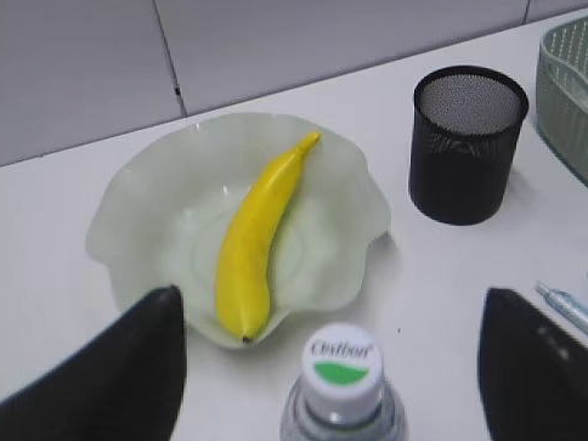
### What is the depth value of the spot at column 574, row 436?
8.0 cm.

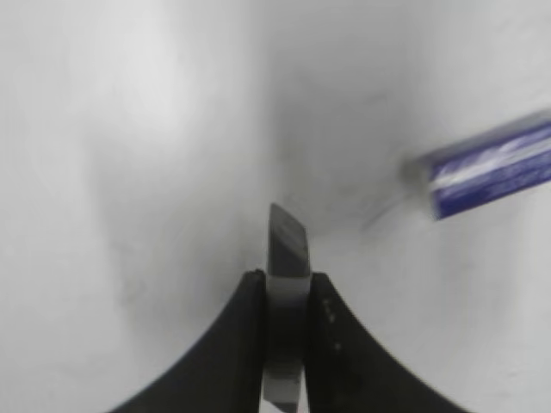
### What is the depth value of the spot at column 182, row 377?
7.0 cm.

